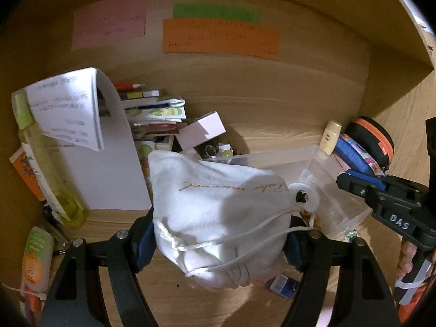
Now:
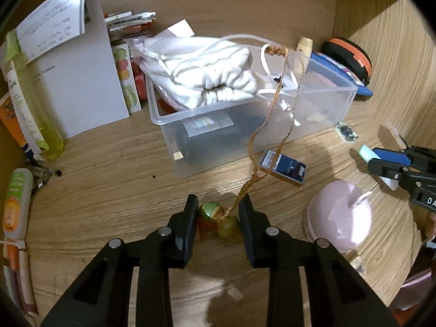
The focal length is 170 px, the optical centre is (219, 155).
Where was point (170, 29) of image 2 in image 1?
[199, 122]
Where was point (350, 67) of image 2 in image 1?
[373, 155]
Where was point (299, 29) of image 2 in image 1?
[329, 110]
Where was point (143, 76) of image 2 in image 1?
hidden
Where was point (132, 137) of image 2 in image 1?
hidden
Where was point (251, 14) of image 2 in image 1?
[285, 97]
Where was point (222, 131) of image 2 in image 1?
hidden
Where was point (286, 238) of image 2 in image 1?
on the gripper
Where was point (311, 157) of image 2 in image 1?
hidden
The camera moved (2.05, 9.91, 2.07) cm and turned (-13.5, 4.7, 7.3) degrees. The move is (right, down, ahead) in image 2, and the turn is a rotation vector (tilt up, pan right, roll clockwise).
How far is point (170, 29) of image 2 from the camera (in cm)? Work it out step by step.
Match in image 1: (199, 122)
Lens distortion: too large to triangulate
Depth: about 20.4 cm
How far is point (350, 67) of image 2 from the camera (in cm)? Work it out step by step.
Match in image 1: (373, 155)
Lens distortion: too large to triangulate
Depth: about 28.0 cm
